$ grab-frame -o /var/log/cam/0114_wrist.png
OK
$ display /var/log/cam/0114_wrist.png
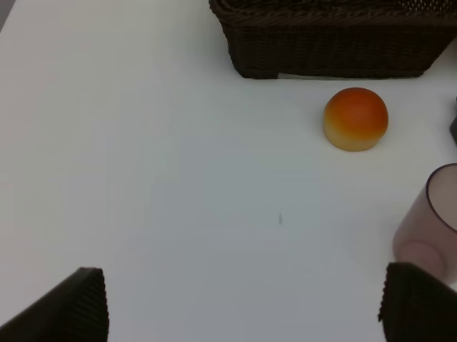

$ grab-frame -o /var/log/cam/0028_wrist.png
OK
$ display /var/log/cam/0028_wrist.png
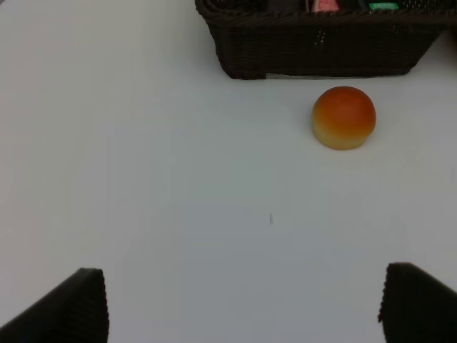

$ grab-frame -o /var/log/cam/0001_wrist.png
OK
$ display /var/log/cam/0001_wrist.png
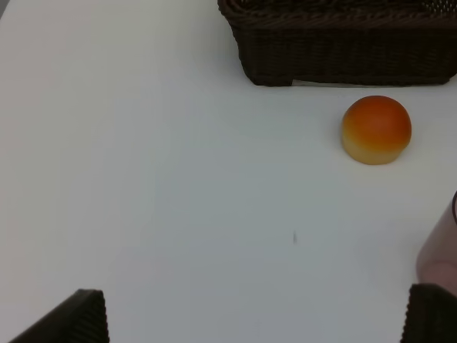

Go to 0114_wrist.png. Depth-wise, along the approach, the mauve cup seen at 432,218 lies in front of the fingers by 0.167 m.
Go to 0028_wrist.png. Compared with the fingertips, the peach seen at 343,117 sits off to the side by 0.112 m to the right.
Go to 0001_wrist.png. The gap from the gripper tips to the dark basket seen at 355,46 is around 0.395 m.
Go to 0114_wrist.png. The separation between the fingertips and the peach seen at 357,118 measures 0.350 m.
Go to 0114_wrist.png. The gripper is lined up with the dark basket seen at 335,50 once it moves 0.112 m to the right and 0.013 m up.
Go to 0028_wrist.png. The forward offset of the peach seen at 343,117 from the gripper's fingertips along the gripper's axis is 0.327 m.
